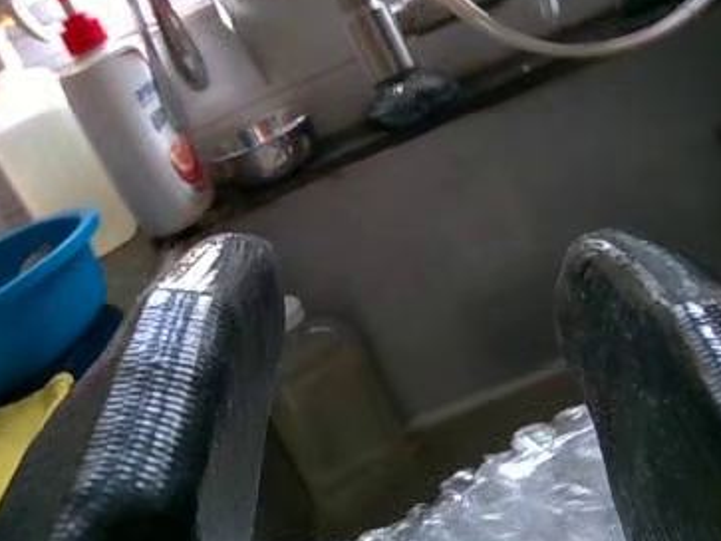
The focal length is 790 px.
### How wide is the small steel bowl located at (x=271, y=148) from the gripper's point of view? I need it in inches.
Around 3.2 inches, I'd say.

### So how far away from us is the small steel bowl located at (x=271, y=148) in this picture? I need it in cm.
Around 55.3 centimeters.

